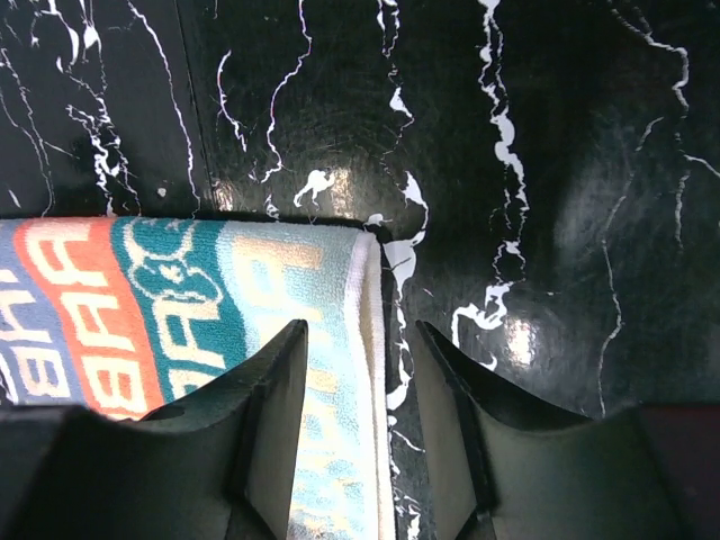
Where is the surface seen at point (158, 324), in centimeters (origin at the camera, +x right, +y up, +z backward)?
(-10.8, -2.6, -23.0)

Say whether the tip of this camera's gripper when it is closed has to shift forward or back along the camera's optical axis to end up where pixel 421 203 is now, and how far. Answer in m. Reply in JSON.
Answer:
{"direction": "forward", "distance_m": 0.030}

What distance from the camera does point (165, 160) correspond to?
0.208 metres

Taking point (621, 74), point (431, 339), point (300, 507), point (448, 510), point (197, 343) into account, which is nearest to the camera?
point (448, 510)

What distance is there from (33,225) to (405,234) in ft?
0.628

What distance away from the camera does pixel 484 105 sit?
0.160 m

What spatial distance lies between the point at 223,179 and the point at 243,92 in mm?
40

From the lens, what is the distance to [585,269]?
16.8 cm

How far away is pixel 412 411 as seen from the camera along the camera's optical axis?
0.700ft

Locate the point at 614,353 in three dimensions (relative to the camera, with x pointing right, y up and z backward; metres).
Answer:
(0.101, -0.032, -0.176)

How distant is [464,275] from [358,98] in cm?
8.3

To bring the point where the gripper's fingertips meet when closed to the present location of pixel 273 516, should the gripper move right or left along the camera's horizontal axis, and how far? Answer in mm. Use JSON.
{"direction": "left", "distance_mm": 18}

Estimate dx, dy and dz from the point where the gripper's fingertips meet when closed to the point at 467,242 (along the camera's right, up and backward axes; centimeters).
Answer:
(4.3, 3.2, -2.9)

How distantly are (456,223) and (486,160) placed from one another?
2.7 cm

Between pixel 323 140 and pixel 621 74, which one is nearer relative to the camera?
pixel 621 74

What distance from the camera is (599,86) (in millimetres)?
148

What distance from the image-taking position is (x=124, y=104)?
20.4 cm

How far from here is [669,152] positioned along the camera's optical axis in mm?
148

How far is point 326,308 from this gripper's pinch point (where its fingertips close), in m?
0.037

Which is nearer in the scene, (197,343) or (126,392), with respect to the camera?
(197,343)

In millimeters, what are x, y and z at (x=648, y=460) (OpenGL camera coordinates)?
(22, -14, -33)

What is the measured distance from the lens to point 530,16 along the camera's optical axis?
0.483ft

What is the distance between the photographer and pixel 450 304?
18.9 cm

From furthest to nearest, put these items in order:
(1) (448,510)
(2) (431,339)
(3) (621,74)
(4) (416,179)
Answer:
1. (4) (416,179)
2. (3) (621,74)
3. (2) (431,339)
4. (1) (448,510)

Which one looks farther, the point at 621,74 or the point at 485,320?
the point at 485,320

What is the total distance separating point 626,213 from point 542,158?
0.118ft
